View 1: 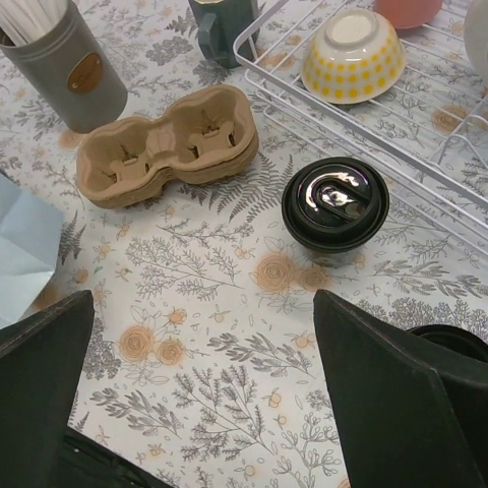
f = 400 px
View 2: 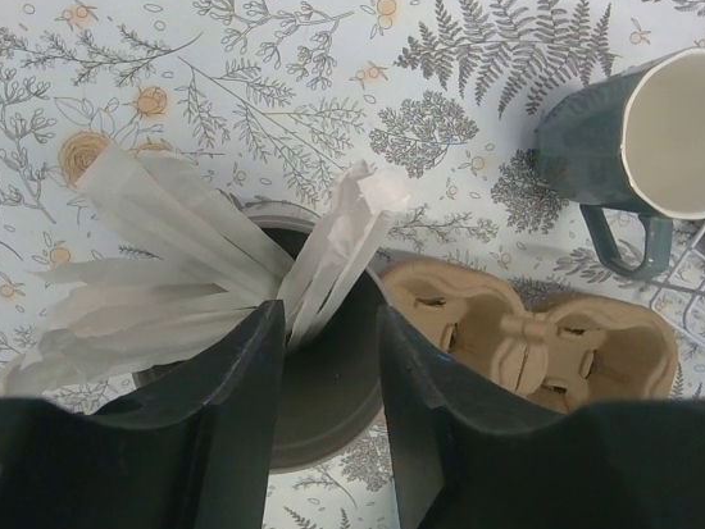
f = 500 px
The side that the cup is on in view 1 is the left.
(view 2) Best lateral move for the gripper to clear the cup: left.
